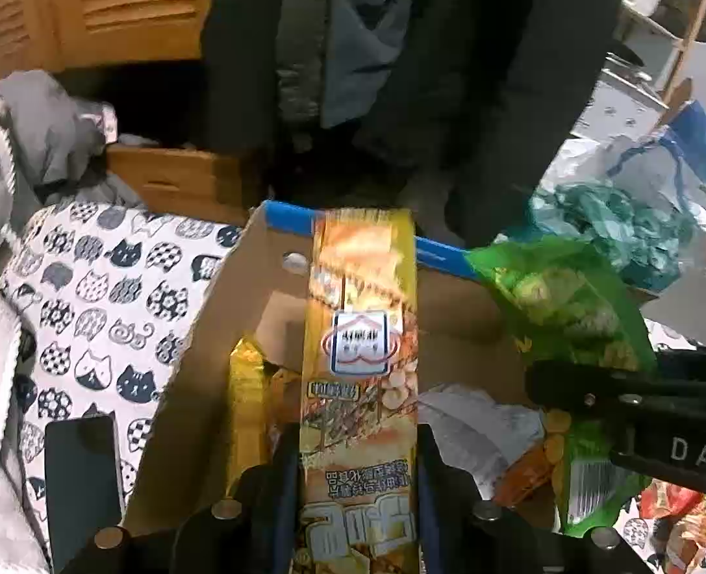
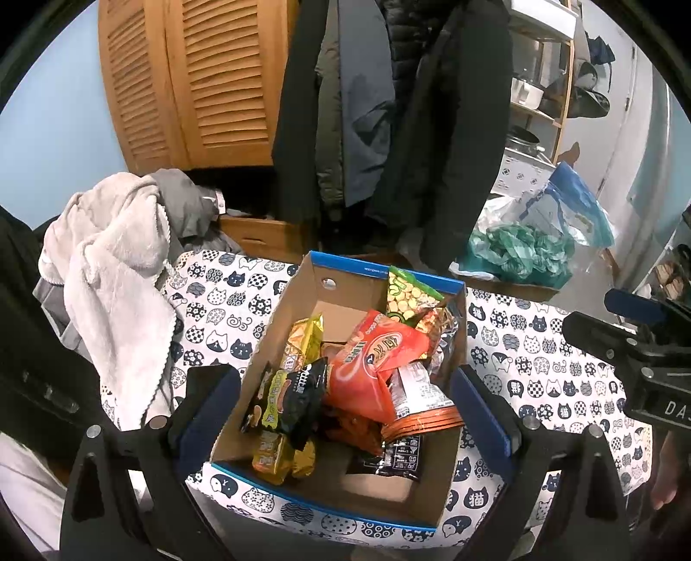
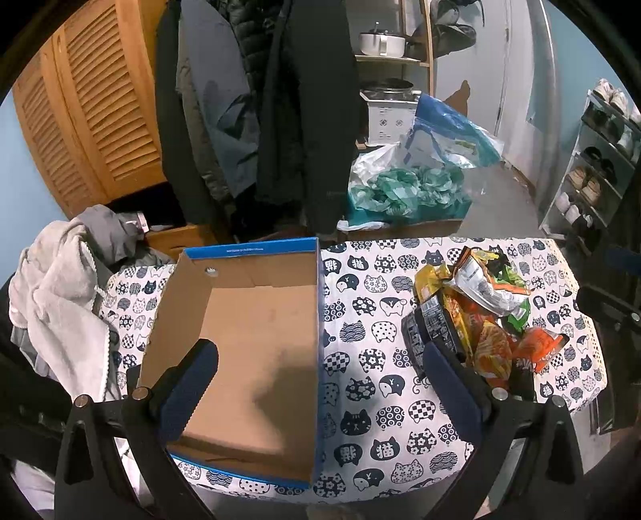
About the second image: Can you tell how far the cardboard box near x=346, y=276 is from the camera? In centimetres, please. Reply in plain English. The camera is separated from the cardboard box near x=346, y=276 by 39.7 centimetres.
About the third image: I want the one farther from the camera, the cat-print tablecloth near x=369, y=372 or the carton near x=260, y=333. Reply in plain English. Of the cat-print tablecloth near x=369, y=372 and the carton near x=260, y=333, the camera is farther from the carton.
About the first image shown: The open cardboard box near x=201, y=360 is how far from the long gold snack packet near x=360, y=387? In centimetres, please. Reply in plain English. The distance from the long gold snack packet near x=360, y=387 to the open cardboard box near x=201, y=360 is 16.0 centimetres.
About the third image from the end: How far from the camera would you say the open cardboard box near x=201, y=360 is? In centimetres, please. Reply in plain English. Measured from the camera, the open cardboard box near x=201, y=360 is 23.5 centimetres away.
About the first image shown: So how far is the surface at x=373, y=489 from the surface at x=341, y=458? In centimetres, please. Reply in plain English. Going straight from the surface at x=373, y=489 to the surface at x=341, y=458 covers 1.2 centimetres.
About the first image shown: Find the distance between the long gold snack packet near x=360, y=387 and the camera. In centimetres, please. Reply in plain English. From the lens, the long gold snack packet near x=360, y=387 is about 11.0 centimetres away.
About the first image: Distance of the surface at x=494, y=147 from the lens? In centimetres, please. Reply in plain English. The image puts the surface at x=494, y=147 at a depth of 44.1 centimetres.
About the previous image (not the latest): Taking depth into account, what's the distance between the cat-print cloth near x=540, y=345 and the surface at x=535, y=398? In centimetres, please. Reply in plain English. The straight-line distance between the cat-print cloth near x=540, y=345 and the surface at x=535, y=398 is 11.0 centimetres.
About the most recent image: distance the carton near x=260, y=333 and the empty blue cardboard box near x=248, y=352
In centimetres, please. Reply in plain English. From the carton near x=260, y=333 to the empty blue cardboard box near x=248, y=352 it is 3.7 centimetres.
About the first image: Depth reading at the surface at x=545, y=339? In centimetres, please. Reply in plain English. The surface at x=545, y=339 has a depth from the camera of 14.0 centimetres.
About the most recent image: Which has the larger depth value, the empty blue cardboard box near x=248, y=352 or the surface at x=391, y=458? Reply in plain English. Between the surface at x=391, y=458 and the empty blue cardboard box near x=248, y=352, the one that lies farther from the camera is the empty blue cardboard box near x=248, y=352.
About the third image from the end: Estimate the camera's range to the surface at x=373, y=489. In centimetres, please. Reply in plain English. The surface at x=373, y=489 appears at a camera distance of 9.5 centimetres.
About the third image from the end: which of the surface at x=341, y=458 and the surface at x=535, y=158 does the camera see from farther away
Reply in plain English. Between the surface at x=535, y=158 and the surface at x=341, y=458, the one that lies farther from the camera is the surface at x=535, y=158.
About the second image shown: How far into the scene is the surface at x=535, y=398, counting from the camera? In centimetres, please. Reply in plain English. The surface at x=535, y=398 sits 33.7 centimetres from the camera.
